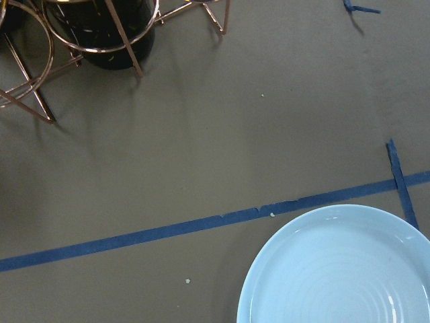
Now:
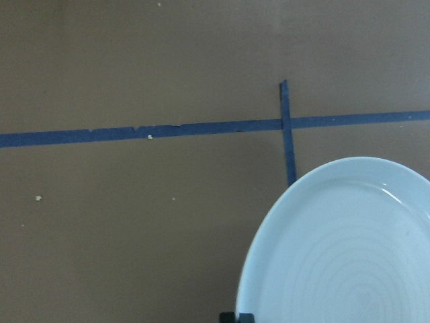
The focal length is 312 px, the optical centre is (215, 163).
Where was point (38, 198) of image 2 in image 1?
[187, 281]
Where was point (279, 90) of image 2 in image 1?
[387, 150]
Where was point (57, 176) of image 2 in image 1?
[200, 260]
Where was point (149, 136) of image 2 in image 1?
[271, 214]
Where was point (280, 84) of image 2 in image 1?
[387, 144]
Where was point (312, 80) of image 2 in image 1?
[419, 134]
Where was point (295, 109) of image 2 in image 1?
[407, 166]
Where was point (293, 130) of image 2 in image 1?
[408, 188]
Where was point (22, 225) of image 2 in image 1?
[177, 307]
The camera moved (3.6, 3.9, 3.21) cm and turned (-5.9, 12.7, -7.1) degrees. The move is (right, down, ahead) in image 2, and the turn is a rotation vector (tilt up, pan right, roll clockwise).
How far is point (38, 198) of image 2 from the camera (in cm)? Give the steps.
Match in image 1: (187, 281)
Lens distortion: small
Without the rotation = (187, 281) rotated by (5.9, -12.7, 7.1) degrees = (104, 242)
Disparity in x = 104 - 38 = 66 px
Pixels from centre = 104 - 215 = -111 px
Depth = (focal length * move right - pixels from centre * move ahead) / disparity = (312 * 3.6 - (-111) * 3.21) / 66 = (1123.2 - (-356.31)) / 66 = 1479.51 / 66 = 22.4 cm
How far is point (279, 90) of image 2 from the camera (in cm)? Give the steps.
Match in image 1: (387, 150)
Lens distortion: small
Without the rotation = (387, 150) rotated by (5.9, -12.7, 7.1) degrees = (308, 136)
Disparity in y = 136 - 90 = 46 px
Pixels from centre = 136 - 163 = -27 px
Depth = (focal length * move down - pixels from centre * move ahead) / disparity = (312 * 3.9 - (-27) * 3.21) / 46 = (1216.8 - (-86.67)) / 46 = 1303.47 / 46 = 28.3 cm
